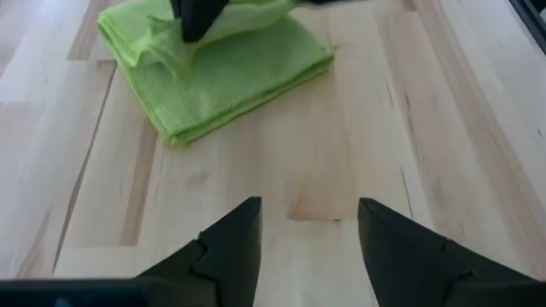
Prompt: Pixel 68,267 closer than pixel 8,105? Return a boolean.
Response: True

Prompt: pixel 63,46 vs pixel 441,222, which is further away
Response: Pixel 63,46.

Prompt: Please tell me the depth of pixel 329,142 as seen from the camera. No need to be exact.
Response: 0.23 m.

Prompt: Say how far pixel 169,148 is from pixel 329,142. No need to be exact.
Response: 0.11 m.

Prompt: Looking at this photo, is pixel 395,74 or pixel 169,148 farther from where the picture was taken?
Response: Pixel 395,74.

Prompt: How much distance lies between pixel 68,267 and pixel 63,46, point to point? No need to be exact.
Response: 0.19 m.

